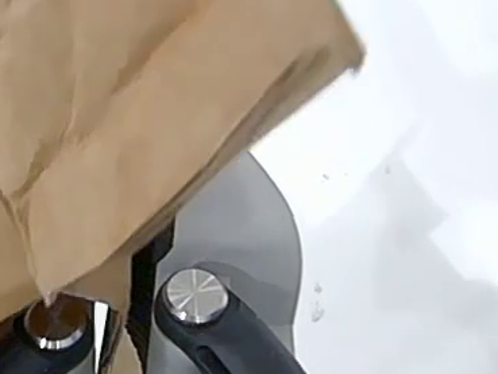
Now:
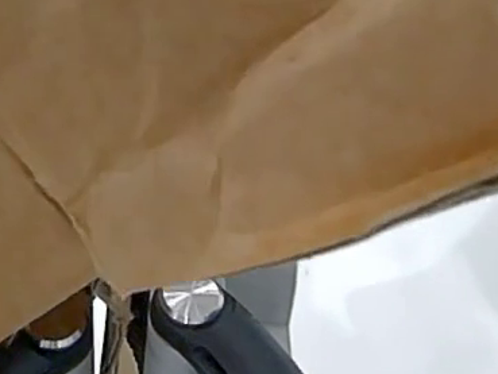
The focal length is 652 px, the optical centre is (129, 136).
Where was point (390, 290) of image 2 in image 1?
[481, 198]
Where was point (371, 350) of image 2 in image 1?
[454, 257]
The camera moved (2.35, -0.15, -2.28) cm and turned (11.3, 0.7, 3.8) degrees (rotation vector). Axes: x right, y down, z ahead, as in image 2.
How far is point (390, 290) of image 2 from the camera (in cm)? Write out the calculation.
In image 1: (481, 198)
Lens distortion: too large to triangulate
Depth ≈ 22.1 cm
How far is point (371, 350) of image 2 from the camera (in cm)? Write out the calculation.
In image 1: (454, 257)
Lens distortion: too large to triangulate
Depth ≈ 21.7 cm
